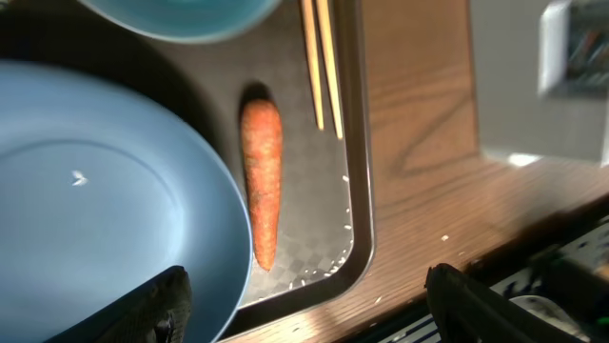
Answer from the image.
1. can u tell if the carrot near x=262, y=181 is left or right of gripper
left
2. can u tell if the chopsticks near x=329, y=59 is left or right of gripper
right
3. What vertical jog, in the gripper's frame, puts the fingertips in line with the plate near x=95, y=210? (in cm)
down by 3.6 centimetres
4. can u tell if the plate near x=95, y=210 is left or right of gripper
left
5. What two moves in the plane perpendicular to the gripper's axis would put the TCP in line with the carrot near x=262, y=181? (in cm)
left by 3.0 centimetres / down by 2.8 centimetres
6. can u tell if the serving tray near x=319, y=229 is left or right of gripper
right
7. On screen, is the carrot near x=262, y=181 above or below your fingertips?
above
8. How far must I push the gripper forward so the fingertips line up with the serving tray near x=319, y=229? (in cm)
~14.2 centimetres
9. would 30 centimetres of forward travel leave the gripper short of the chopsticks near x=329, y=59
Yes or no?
no
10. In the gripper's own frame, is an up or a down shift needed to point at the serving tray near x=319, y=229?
down
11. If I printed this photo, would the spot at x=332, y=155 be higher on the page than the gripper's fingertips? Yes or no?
yes
